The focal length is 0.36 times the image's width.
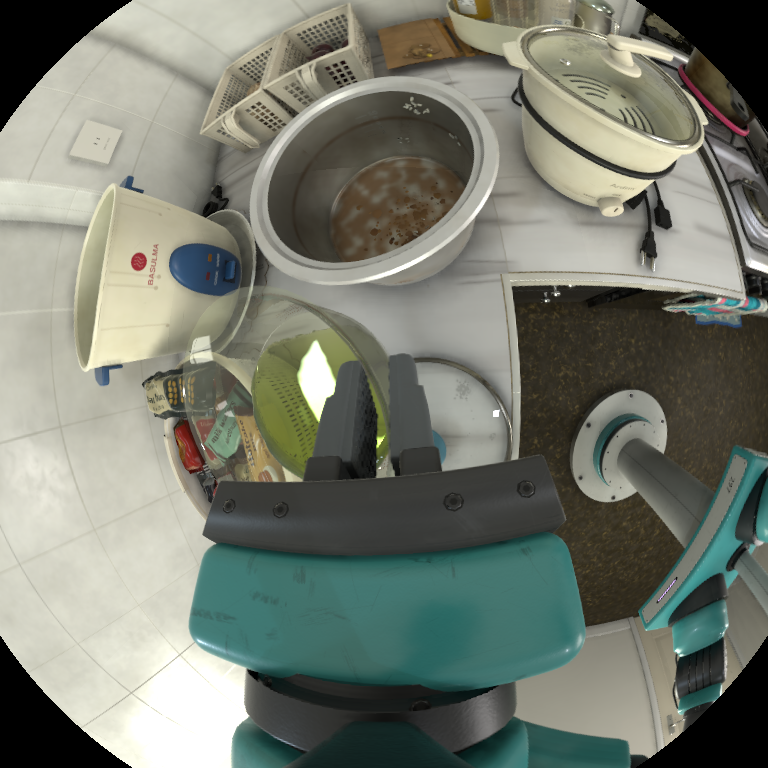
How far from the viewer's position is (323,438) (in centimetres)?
8.8

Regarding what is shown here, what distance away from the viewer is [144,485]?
388 mm

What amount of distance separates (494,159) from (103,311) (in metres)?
0.392

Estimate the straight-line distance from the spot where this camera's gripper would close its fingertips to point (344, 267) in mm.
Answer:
124

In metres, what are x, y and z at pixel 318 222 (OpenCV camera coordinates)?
(-0.086, -0.212, 0.314)

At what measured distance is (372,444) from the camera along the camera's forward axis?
115 mm

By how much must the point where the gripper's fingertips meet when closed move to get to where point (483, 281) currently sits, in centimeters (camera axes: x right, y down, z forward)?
(11.5, -12.0, 15.8)

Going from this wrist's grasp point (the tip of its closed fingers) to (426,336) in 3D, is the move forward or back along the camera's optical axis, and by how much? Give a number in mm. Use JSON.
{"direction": "forward", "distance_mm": 190}

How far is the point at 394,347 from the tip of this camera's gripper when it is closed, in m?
0.210

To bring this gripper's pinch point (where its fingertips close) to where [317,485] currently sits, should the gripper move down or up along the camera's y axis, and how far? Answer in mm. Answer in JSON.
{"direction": "down", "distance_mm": 24}

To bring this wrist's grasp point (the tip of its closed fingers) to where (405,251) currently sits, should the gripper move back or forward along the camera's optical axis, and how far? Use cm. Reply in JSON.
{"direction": "forward", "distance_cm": 5.0}

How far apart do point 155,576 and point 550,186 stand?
973 millimetres

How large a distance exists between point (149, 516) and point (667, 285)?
95.6 cm

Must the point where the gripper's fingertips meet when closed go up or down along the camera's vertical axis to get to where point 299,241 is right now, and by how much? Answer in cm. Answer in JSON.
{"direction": "up", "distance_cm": 15.8}

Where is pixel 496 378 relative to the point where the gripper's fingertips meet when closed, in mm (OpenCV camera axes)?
(130, -9, 169)

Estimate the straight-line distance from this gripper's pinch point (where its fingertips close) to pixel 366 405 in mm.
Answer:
17

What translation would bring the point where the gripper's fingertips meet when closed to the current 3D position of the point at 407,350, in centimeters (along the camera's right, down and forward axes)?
(2.9, -4.3, 20.0)

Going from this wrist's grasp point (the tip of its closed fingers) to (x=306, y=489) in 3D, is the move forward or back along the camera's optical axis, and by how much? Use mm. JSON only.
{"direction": "back", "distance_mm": 64}

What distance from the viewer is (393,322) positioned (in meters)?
0.332

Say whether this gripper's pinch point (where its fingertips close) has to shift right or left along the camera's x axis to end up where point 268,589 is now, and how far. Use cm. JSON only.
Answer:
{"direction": "left", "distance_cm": 2.5}
